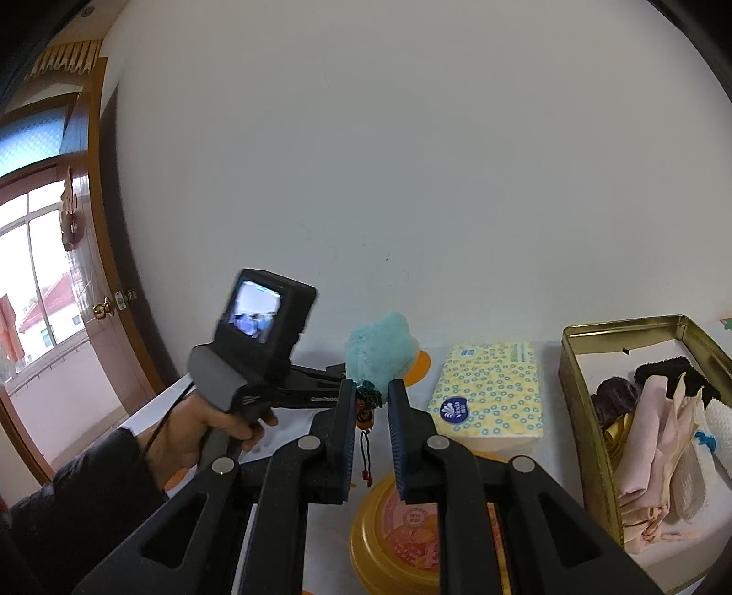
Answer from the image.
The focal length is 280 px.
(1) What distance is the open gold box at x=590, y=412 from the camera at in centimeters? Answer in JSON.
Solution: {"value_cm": 14.6}
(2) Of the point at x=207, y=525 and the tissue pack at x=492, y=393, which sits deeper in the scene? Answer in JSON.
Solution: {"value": "tissue pack at x=492, y=393"}
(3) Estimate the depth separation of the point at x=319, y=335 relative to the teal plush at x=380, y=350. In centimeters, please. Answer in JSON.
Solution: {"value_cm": 34.7}
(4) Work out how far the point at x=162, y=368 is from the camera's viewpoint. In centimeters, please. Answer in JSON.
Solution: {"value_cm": 80.4}
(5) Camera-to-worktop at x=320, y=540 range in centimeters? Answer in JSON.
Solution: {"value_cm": 15.7}
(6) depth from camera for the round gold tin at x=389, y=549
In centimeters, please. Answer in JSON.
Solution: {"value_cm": 10.4}
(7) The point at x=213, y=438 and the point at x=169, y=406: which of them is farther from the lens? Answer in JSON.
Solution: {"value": "point at x=169, y=406"}
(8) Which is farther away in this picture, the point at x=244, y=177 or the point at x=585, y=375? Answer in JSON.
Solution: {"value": "point at x=244, y=177"}
